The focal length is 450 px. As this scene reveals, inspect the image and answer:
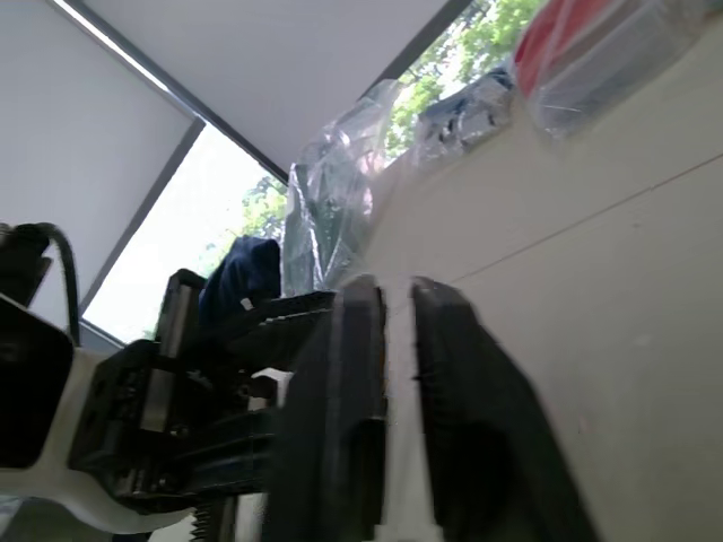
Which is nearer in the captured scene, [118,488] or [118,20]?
[118,488]

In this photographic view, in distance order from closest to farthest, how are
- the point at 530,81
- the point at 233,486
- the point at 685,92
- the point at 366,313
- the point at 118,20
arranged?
1. the point at 366,313
2. the point at 233,486
3. the point at 685,92
4. the point at 530,81
5. the point at 118,20

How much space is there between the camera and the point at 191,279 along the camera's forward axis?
0.164 meters

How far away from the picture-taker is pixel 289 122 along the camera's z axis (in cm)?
86.5

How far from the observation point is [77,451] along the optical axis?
131 mm

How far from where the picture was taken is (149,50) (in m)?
0.840

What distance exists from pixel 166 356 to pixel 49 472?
0.045m

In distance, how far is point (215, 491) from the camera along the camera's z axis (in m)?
0.128

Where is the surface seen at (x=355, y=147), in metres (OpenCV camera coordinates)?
(0.000, -0.161, 0.582)

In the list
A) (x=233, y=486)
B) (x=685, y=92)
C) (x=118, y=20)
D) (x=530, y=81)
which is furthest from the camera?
(x=118, y=20)

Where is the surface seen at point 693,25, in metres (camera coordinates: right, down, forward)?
(0.220, -0.160, 0.287)

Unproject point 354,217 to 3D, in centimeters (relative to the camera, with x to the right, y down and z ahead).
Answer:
(-0.2, -6.7, 55.8)

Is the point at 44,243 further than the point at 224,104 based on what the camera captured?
No

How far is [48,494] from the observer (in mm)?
130

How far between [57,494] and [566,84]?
368 mm

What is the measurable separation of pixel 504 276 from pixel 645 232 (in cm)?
9.0

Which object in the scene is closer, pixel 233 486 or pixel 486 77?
pixel 233 486

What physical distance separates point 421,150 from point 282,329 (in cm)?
40.5

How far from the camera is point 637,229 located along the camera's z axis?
230mm

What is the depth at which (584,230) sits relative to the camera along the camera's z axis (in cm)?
26.2

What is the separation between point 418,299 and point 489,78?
45.0 cm

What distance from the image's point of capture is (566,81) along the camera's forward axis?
1.053 ft

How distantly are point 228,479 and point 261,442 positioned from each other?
0.051 feet
